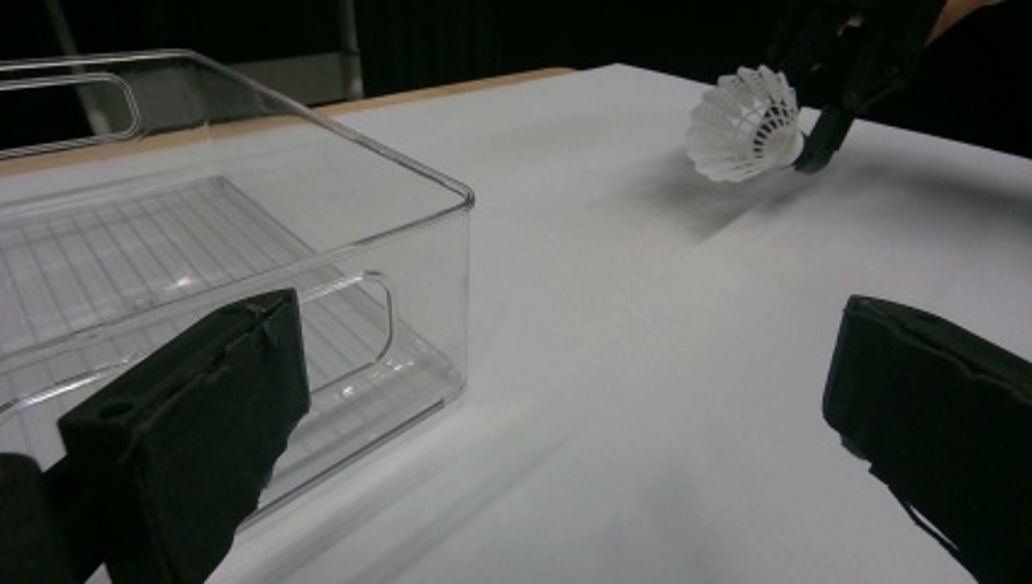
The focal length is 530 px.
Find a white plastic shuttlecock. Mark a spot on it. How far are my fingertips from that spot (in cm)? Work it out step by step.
Where the fingertips would meet: pixel (561, 327), depth ≈ 11.4 cm
White plastic shuttlecock: pixel (746, 139), depth ≈ 31.3 cm
Forward = object depth - fingertip depth = 31.3 - 11.4 = 19.9 cm
Right of the fingertips ≈ 12.7 cm
Down from the fingertips ≈ -9.8 cm
Straight-line distance = √(forward² + right² + down²) = √(19.9² + 12.7² + (-9.8)²) = 25.6 cm
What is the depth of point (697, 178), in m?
0.39
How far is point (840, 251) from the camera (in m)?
0.31
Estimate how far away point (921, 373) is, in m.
0.07
